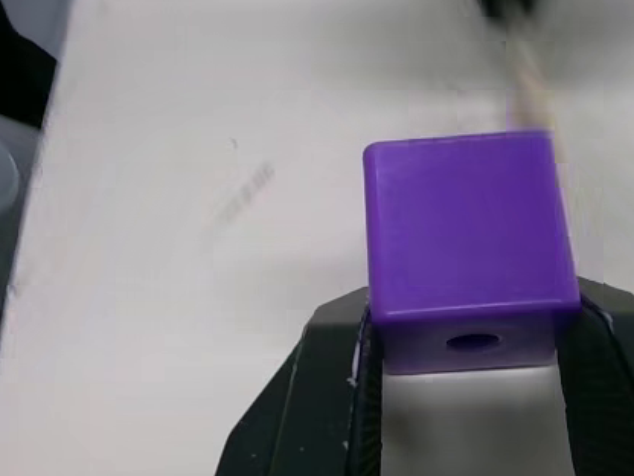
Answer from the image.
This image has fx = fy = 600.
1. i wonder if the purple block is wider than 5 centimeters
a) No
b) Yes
a) No
